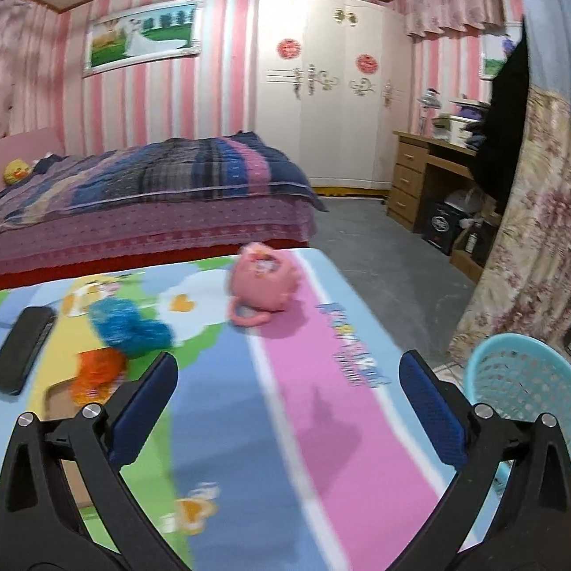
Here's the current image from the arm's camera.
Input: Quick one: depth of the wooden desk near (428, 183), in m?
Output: About 1.702 m.
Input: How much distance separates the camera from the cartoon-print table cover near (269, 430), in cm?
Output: About 21.5 cm.
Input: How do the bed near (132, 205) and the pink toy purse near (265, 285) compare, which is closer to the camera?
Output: The pink toy purse.
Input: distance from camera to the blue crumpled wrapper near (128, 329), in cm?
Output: About 24.8 cm.
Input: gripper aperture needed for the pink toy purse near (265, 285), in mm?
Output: About 80 mm.
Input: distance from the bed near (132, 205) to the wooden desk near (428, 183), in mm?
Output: About 1849 mm.
